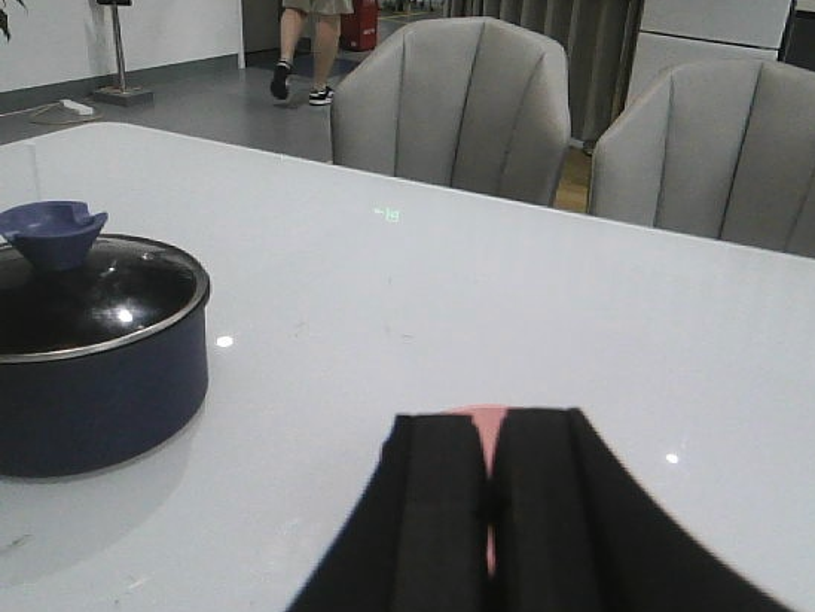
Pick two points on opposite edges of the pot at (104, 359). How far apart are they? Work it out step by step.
Real size ≈ 15.5 cm
Edge pixels: (104, 213), (104, 465)
Apparent size = 465 - 213 = 252 px
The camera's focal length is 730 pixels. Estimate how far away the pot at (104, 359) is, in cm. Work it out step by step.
Depth = focal length × real size / apparent size = 730 × 15.5 / 252 = 44.9 cm
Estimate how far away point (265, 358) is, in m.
0.58
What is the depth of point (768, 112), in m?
1.27
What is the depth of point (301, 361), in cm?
57.7
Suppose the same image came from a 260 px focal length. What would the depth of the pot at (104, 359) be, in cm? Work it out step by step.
Depth = focal length × real size / apparent size = 260 × 15.5 / 252 = 16.0 cm
